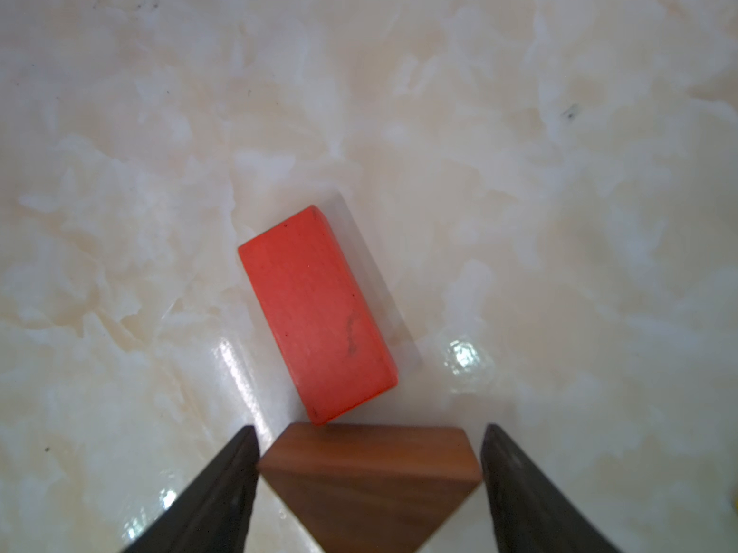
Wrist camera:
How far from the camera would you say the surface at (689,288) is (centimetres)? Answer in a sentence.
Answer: From where the picture was taken, the surface at (689,288) is about 10 cm away.
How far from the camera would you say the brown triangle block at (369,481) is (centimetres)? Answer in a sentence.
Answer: From where the picture was taken, the brown triangle block at (369,481) is about 8 cm away.
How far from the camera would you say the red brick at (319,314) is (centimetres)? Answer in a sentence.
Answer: From where the picture was taken, the red brick at (319,314) is about 10 cm away.
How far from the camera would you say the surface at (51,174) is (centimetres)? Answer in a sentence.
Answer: From where the picture was taken, the surface at (51,174) is about 13 cm away.
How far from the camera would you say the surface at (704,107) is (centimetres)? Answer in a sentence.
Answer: From where the picture was taken, the surface at (704,107) is about 11 cm away.
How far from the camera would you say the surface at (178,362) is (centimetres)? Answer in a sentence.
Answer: From where the picture was taken, the surface at (178,362) is about 12 cm away.
